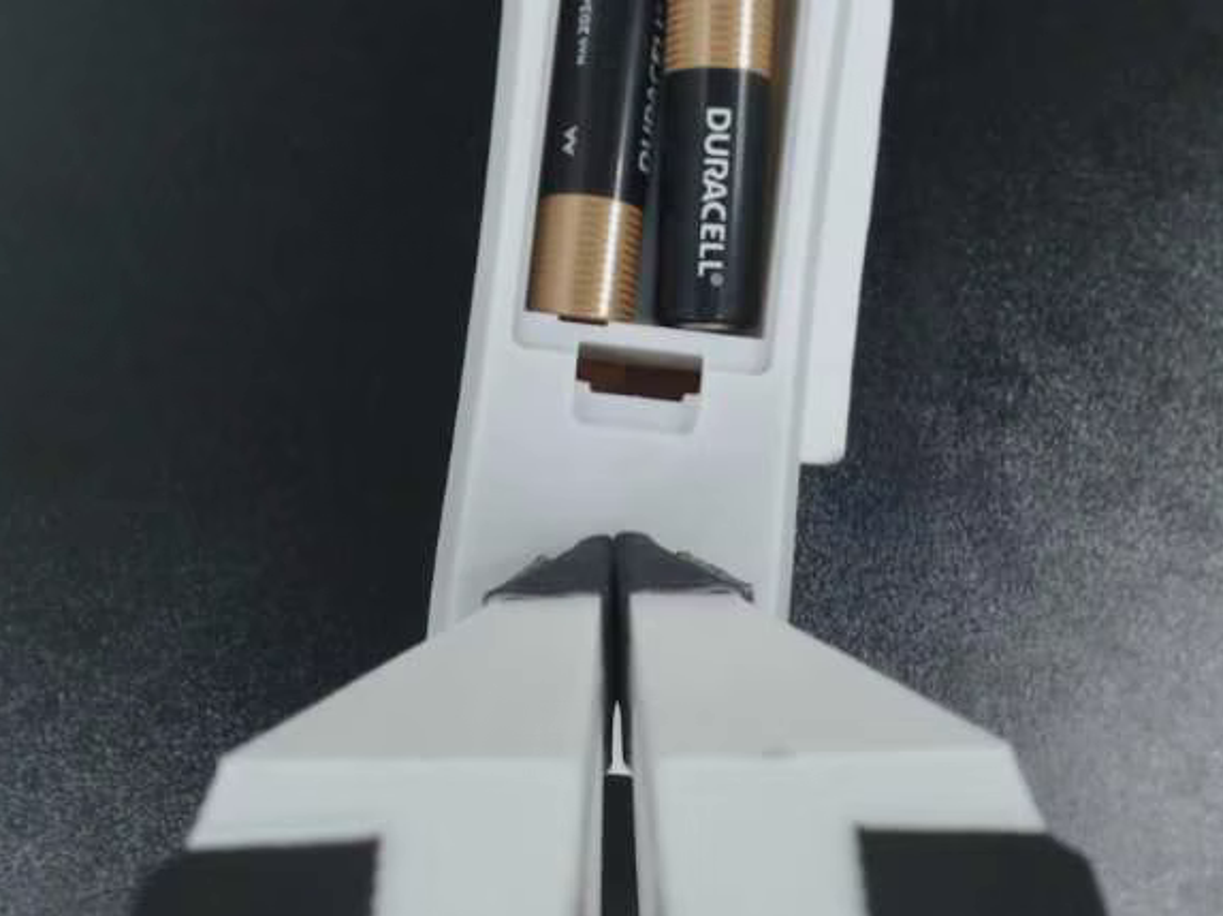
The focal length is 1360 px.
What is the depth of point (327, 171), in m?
0.197
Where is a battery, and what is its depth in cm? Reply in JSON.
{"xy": [607, 48], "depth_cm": 17.6}
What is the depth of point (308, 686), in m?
0.198
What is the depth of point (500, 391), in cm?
17.1
